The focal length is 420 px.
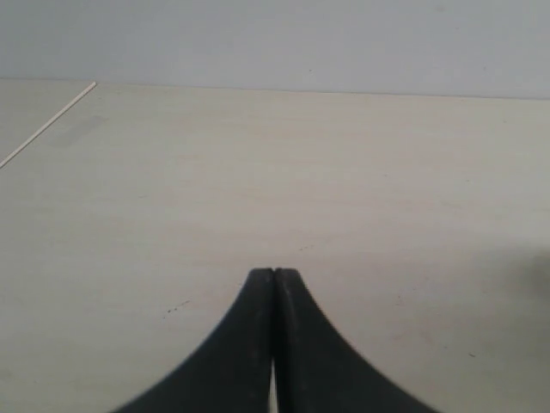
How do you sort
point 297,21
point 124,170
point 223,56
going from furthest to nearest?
point 223,56 > point 297,21 > point 124,170

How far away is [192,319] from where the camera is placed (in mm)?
314

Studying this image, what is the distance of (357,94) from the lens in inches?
25.48

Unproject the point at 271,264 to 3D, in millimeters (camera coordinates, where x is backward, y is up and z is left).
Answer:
(-359, -66, 2)

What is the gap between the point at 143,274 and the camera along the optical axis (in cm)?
35.1

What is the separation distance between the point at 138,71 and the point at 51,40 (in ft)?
0.442

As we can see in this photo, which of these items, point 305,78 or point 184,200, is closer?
point 184,200

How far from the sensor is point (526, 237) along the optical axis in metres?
0.388

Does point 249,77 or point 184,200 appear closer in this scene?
point 184,200

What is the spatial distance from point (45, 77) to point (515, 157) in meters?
0.691

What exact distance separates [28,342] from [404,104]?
534mm

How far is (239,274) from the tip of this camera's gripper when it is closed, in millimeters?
236

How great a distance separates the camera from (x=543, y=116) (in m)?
0.584

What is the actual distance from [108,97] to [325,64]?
32.7 centimetres

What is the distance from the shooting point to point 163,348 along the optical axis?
295 millimetres

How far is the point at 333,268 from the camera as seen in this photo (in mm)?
356

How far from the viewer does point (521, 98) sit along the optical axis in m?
0.630

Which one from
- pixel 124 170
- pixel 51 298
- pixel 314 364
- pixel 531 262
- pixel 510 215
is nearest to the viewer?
pixel 314 364

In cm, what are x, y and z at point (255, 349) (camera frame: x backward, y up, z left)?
(-7.7, -2.9, 0.3)

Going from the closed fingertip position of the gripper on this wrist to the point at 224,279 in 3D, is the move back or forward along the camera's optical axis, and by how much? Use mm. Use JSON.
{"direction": "forward", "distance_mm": 227}

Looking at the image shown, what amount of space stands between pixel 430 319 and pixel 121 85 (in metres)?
0.569

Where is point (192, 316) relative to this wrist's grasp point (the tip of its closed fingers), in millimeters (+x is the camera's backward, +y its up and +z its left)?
(-198, -64, 62)

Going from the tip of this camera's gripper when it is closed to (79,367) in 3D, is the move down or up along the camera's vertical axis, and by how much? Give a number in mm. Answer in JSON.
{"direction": "down", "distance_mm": 88}

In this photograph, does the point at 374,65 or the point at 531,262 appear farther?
the point at 374,65

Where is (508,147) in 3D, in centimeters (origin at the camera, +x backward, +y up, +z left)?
(-51.8, 4.8, -28.5)

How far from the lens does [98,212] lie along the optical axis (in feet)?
1.363

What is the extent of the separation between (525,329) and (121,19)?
0.614m
